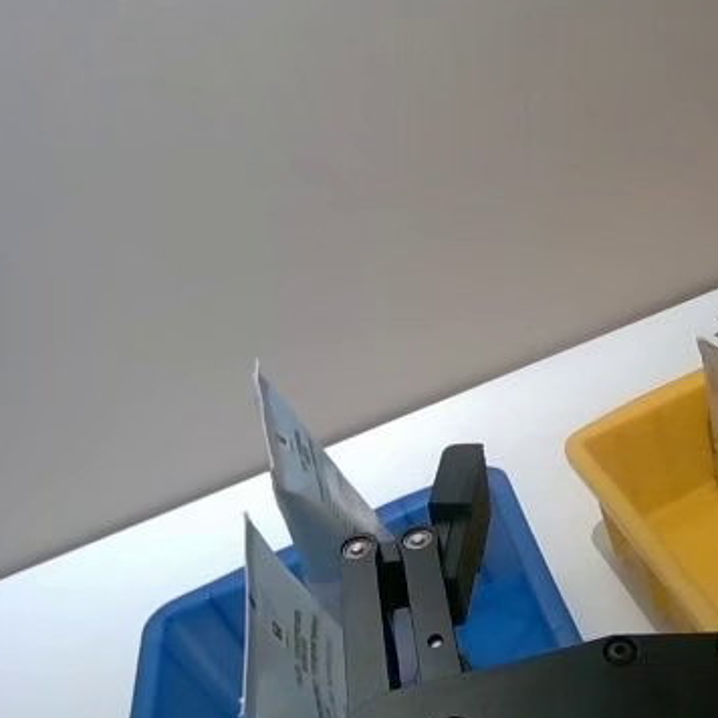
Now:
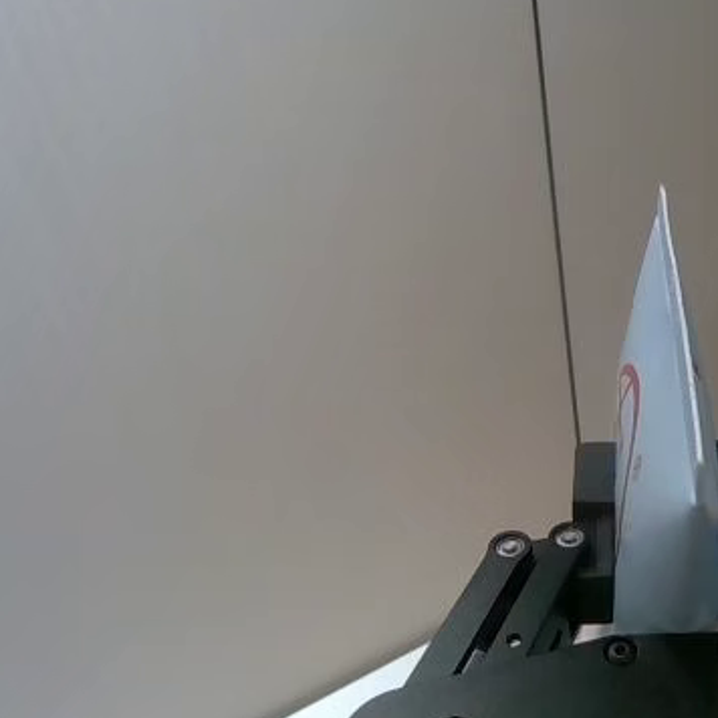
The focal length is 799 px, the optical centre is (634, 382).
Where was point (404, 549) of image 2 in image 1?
[660, 206]
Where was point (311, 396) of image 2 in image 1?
[568, 38]
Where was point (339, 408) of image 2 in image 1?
[595, 52]
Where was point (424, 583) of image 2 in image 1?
[679, 243]
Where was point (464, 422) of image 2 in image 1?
[715, 76]
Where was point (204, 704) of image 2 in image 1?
[497, 328]
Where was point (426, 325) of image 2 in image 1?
out of view
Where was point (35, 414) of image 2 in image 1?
[346, 44]
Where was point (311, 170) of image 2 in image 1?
out of view
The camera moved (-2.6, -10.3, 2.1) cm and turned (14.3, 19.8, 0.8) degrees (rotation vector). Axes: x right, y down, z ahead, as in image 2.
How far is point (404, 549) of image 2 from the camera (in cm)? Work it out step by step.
Match in image 1: (660, 206)
Lens distortion: small
With the camera's turn undone = (660, 206) rotated by (-14.3, -19.8, -0.8) degrees = (376, 408)
Disparity in y = 408 - 549 = -141 px
Pixels from centre = 408 - 382 = 26 px
Depth = (focal length * move down - pixels from centre * move ahead) / disparity = (799 * (-10.3) - 26 * 2.1) / (-141) = (-8229.7 - 54.6) / (-141) = -8284.3 / (-141) = 58.8 cm
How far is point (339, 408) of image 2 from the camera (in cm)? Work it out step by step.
Match in image 1: (595, 52)
Lens distortion: small
With the camera's turn undone = (595, 52) rotated by (-14.3, -19.8, -0.8) degrees = (310, 255)
Disparity in y = 255 - 408 = -153 px
Pixels from centre = 255 - 382 = -127 px
Depth = (focal length * move down - pixels from centre * move ahead) / disparity = (799 * (-10.3) - (-127) * 2.1) / (-153) = (-8229.7 - (-266.7)) / (-153) = -7963 / (-153) = 52.0 cm
